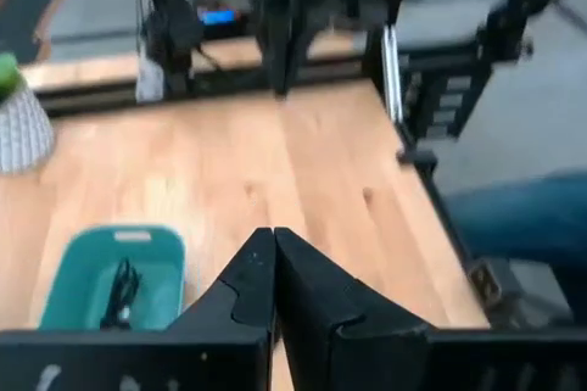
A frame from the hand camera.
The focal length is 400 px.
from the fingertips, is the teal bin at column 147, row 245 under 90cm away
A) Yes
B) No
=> A
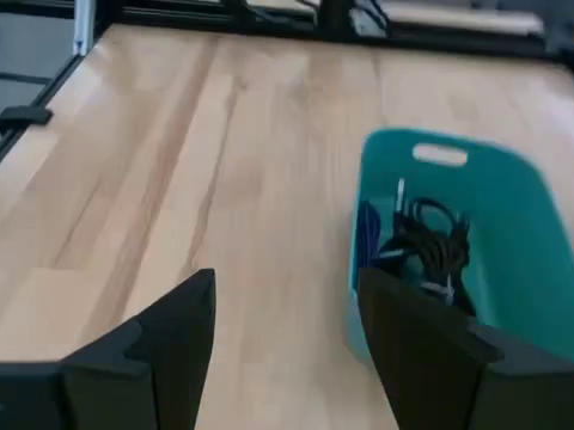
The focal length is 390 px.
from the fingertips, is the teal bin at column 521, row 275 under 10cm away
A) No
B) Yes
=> A
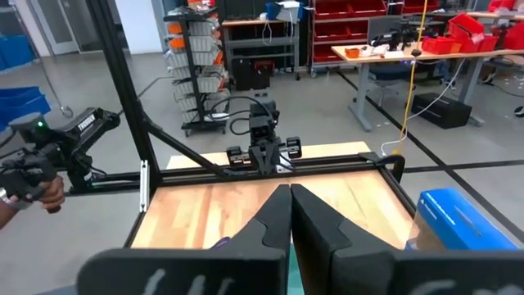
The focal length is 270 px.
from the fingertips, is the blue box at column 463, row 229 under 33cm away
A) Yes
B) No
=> B
